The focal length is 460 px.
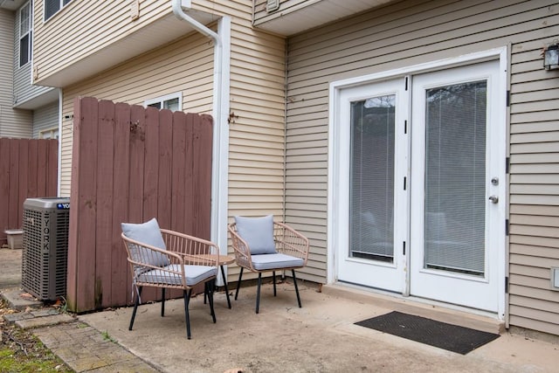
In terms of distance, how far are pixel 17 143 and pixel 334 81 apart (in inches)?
243

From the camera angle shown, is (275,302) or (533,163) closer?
(533,163)

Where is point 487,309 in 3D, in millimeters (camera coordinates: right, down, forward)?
(1746, 1032, 3867)

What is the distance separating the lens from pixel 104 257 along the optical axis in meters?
4.18

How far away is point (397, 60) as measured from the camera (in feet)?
15.0

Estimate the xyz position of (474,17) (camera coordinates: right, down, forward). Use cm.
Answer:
(170, -147, 401)

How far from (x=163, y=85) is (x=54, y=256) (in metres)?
2.98

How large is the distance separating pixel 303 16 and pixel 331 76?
717 millimetres

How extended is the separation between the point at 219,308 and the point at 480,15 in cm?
352

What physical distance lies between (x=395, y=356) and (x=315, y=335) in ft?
2.21

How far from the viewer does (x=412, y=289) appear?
4418 mm

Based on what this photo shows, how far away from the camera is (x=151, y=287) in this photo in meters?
4.54

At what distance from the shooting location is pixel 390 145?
4668 millimetres

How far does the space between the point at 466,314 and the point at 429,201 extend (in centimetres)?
105

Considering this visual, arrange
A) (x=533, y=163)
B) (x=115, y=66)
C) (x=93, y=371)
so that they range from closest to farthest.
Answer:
(x=93, y=371)
(x=533, y=163)
(x=115, y=66)

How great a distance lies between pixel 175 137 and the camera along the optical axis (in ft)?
15.5

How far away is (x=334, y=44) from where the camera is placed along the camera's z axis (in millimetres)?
5199

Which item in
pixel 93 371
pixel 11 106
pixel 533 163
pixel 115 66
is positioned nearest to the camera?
pixel 93 371

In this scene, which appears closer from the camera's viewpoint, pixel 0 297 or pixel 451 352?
pixel 451 352

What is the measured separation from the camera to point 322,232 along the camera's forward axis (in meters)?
5.25

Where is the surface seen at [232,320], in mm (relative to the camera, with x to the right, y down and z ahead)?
(-406, 1162, 4012)

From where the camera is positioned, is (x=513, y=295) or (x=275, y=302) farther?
(x=275, y=302)

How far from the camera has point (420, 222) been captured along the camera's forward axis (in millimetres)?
4387
